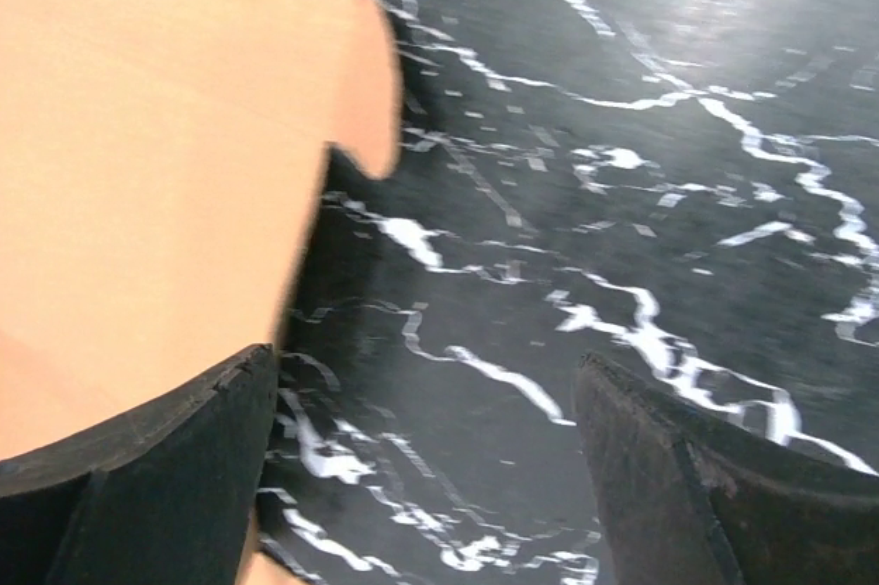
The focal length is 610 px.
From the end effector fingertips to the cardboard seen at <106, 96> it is 23.5cm.
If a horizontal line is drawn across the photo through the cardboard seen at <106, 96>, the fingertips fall below it.
